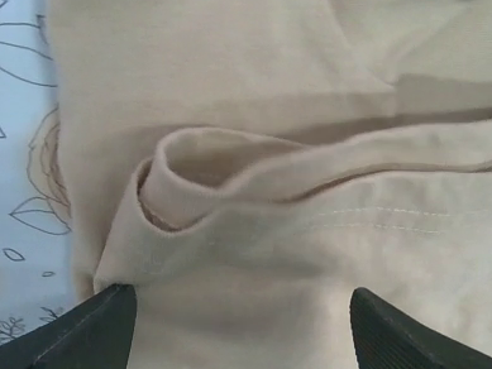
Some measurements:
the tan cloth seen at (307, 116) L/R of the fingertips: Right.
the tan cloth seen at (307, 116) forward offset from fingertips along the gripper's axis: 0.041 metres.
